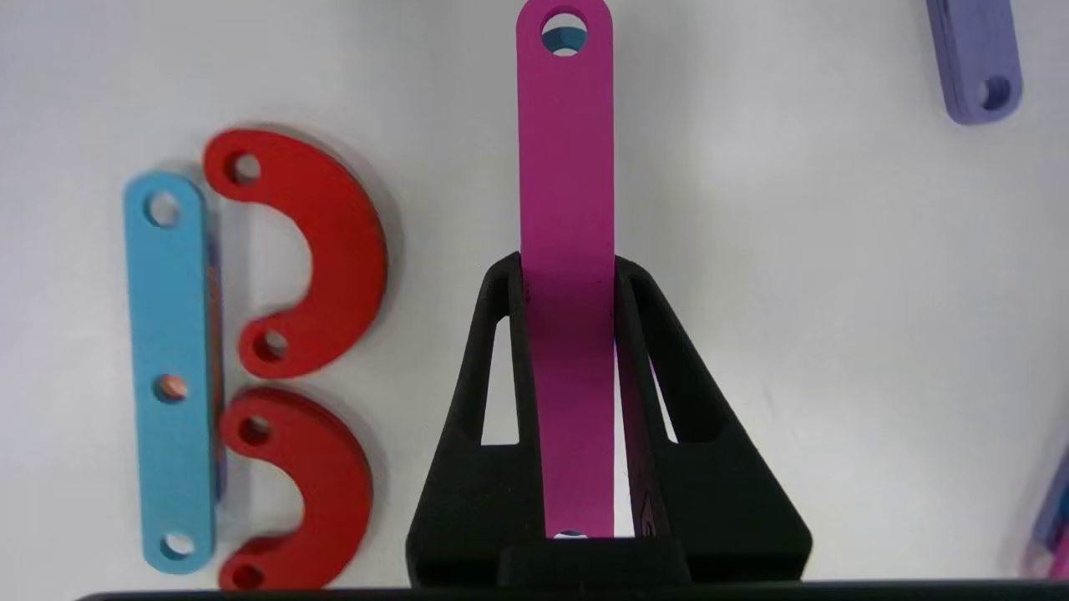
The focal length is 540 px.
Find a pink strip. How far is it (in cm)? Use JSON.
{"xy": [566, 168], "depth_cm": 11.0}
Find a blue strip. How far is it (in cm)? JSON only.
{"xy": [171, 371], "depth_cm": 15.2}
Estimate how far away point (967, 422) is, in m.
0.18
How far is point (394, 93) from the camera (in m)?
0.15
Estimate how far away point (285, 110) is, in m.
0.15
